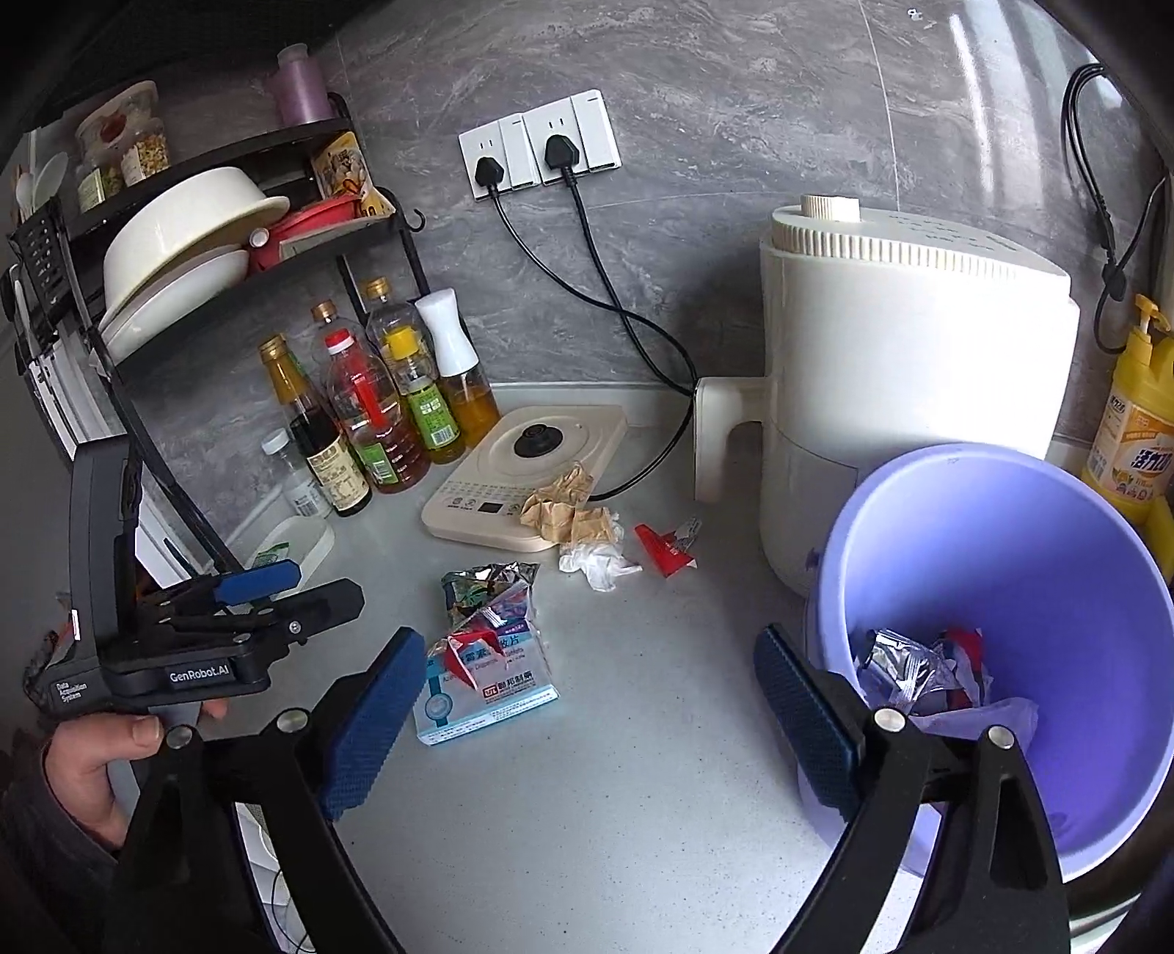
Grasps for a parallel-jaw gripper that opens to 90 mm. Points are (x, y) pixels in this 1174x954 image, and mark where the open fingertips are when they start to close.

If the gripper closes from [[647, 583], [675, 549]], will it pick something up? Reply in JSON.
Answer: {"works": true}

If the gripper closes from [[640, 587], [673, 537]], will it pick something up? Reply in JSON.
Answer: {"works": true}

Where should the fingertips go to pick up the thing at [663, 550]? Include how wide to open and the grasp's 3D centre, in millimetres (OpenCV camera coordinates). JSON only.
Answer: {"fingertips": [[638, 593], [682, 540]], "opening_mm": 63, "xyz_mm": [60, 50, 356]}

